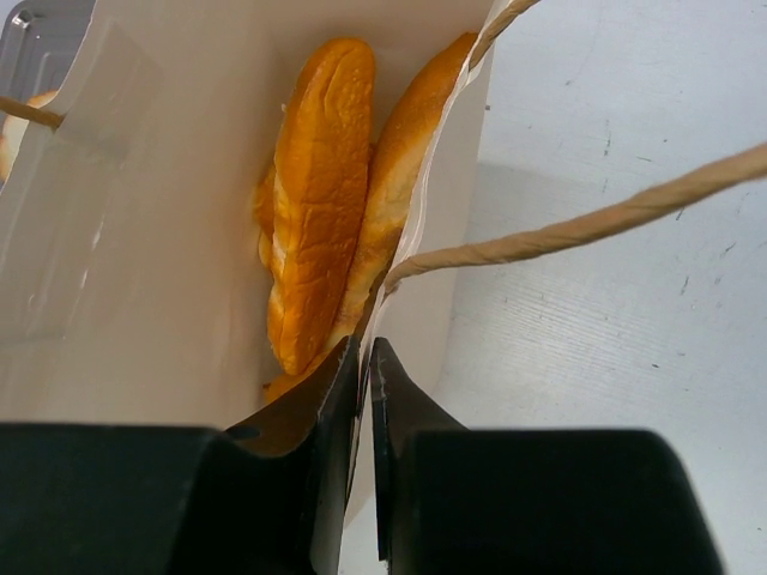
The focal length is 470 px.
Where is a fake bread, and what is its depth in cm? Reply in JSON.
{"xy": [320, 155], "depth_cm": 24.9}
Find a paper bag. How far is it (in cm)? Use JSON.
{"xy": [134, 282], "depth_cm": 19.2}
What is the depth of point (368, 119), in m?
0.26
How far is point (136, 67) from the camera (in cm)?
15.7
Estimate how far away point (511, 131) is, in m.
0.43
